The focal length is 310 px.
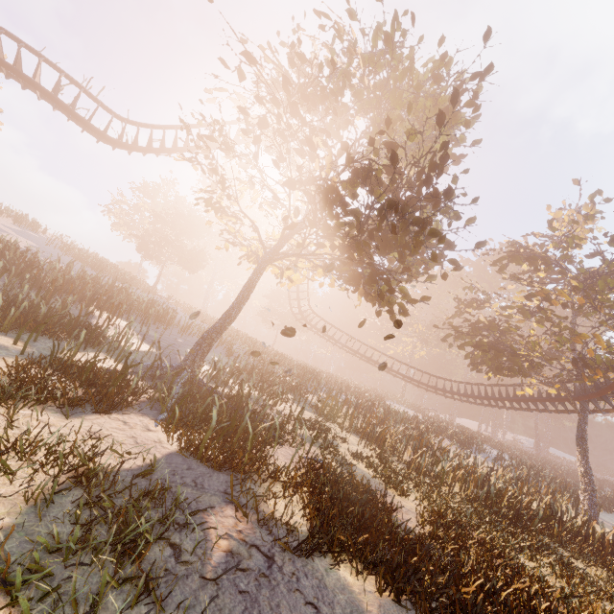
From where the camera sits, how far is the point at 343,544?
4.74 m

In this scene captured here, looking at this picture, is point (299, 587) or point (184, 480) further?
point (184, 480)

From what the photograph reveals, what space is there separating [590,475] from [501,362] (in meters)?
7.96

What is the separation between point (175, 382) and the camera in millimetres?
9445

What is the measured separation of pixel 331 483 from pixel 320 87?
9.61 metres

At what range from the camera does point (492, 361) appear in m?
20.9

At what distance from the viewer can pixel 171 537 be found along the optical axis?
149 inches

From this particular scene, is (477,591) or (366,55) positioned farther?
(366,55)

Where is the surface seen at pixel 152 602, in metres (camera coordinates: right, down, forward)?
(-1.44, 2.75, 2.86)

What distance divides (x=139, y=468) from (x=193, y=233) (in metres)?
39.4

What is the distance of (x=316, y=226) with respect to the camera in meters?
10.1

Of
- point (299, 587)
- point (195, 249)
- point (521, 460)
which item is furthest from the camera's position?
point (195, 249)

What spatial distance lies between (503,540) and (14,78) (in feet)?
98.7

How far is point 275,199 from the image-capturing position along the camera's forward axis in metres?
11.1

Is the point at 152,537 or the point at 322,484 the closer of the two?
the point at 152,537

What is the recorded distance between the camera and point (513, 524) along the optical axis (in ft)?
36.8

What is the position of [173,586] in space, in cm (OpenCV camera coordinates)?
(-138, 288, 316)

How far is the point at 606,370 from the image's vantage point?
60.9ft

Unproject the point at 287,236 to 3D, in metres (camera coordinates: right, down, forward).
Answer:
(-0.77, -2.77, 12.05)

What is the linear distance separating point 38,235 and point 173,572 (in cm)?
4026

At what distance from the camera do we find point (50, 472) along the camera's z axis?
404 cm

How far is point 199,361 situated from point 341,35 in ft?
40.2

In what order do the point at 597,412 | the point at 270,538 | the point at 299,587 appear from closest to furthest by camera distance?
the point at 299,587 < the point at 270,538 < the point at 597,412
